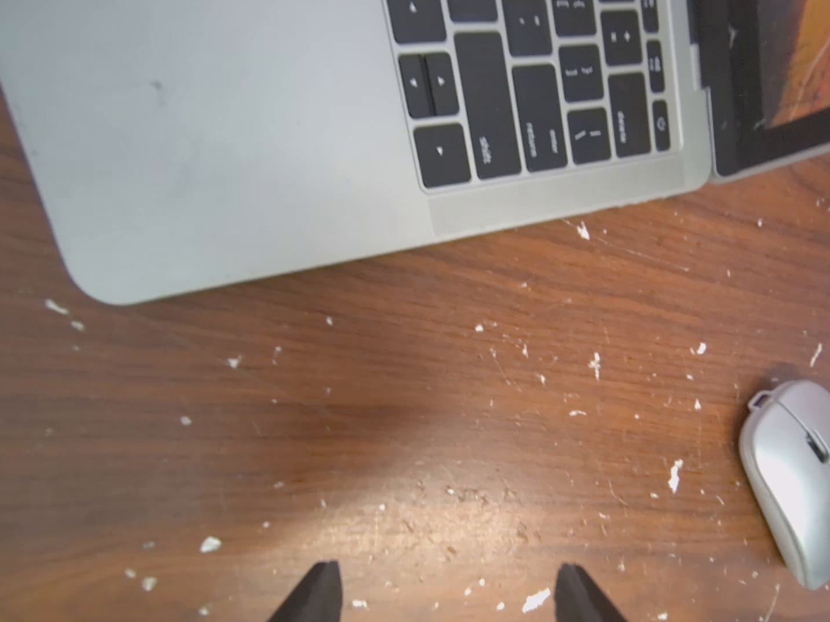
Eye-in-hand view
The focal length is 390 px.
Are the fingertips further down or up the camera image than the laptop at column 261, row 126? down
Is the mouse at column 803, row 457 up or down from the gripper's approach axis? down
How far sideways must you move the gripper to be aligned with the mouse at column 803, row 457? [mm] 186 right
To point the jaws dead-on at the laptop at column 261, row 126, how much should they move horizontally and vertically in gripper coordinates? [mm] 54 left, then 89 up
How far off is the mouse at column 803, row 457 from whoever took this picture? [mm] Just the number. 200
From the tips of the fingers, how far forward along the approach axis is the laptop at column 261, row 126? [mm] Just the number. 66
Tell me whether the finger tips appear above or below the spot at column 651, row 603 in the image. above
